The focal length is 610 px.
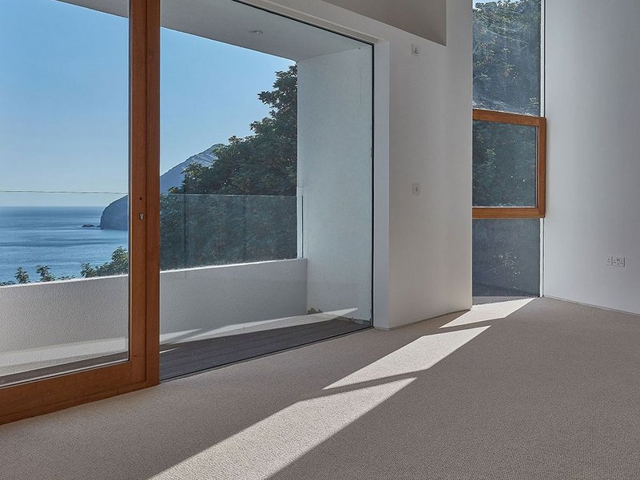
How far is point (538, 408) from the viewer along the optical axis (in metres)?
3.39

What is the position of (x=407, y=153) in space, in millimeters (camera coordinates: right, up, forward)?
(822, 808, 5711)

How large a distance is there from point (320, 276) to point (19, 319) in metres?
2.42

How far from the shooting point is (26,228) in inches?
125

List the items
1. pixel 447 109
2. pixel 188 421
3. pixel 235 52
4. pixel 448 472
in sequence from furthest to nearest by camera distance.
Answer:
1. pixel 447 109
2. pixel 235 52
3. pixel 188 421
4. pixel 448 472

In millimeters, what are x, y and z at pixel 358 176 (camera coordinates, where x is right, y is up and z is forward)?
(345, 568, 5486)

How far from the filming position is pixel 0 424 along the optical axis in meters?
3.05

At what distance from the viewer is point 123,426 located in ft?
9.98

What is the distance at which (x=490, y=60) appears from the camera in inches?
280

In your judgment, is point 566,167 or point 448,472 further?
point 566,167

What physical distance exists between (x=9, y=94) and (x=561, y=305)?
599 centimetres

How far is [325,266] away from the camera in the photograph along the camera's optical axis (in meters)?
5.05

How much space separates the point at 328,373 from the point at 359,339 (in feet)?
3.55

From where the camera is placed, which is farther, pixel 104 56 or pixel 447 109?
pixel 447 109

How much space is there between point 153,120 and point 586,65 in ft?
17.4

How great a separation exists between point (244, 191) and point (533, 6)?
514cm

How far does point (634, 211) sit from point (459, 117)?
206cm

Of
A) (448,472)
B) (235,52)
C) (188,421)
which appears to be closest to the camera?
(448,472)

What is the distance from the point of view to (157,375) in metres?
3.79

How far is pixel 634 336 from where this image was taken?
5.33 metres

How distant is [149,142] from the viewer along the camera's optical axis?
368cm

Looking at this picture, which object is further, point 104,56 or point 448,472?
point 104,56

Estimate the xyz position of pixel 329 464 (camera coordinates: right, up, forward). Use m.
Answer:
(0.04, -0.97, 2.62)
